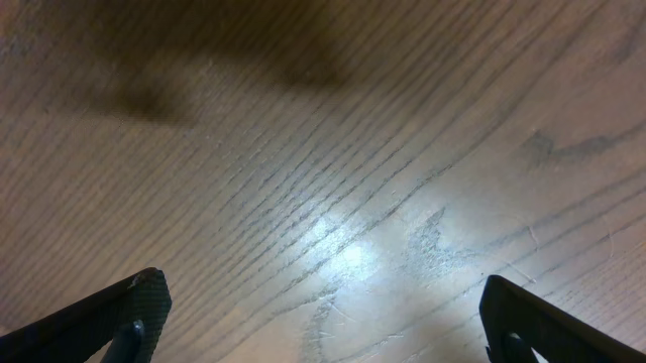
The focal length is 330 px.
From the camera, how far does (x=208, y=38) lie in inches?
5.13

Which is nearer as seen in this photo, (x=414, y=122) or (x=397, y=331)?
(x=414, y=122)

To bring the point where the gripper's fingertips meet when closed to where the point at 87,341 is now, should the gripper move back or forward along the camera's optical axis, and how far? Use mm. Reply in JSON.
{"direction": "back", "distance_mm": 29}

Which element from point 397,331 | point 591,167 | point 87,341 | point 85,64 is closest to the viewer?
point 87,341

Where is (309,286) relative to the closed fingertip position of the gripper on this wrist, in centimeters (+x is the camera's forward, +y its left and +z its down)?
(8.2, 0.6, 2.3)

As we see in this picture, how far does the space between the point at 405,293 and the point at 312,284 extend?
5.2 centimetres

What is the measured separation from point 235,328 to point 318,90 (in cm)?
13.8

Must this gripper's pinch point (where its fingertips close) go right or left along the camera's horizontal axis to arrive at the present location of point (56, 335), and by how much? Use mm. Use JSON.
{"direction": "left", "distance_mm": 47}

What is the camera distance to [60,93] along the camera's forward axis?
13.4 cm

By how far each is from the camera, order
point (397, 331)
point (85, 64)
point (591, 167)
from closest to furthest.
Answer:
point (85, 64), point (591, 167), point (397, 331)

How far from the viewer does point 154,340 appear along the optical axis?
90 millimetres

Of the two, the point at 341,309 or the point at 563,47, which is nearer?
the point at 563,47

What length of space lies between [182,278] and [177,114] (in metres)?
0.086

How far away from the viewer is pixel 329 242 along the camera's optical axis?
167mm

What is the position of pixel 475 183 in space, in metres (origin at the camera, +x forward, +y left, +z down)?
(0.160, -0.077, 0.001)

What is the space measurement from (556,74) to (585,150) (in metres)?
0.043

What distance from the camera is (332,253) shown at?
17.0cm

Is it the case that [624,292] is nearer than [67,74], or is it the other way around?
[67,74]

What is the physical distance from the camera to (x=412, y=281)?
0.589 ft

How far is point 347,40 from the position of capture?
0.134m

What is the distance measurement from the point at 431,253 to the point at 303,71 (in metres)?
0.114

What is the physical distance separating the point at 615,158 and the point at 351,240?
0.136 meters

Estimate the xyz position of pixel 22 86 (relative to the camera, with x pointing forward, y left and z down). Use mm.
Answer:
(132, 121, -38)

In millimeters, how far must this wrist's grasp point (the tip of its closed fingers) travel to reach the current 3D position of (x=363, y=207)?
73

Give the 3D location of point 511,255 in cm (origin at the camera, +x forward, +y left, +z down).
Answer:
(17.7, -10.4, 4.1)

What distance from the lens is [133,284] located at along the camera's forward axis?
0.263ft

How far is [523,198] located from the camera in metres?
0.165
